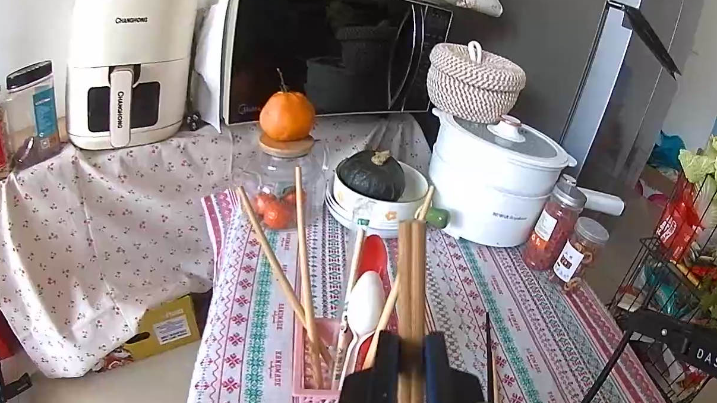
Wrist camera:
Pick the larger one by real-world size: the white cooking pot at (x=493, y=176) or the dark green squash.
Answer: the white cooking pot
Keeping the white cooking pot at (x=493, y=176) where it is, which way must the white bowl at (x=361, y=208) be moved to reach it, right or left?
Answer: right
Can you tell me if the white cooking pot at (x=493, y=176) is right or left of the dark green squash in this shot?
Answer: right
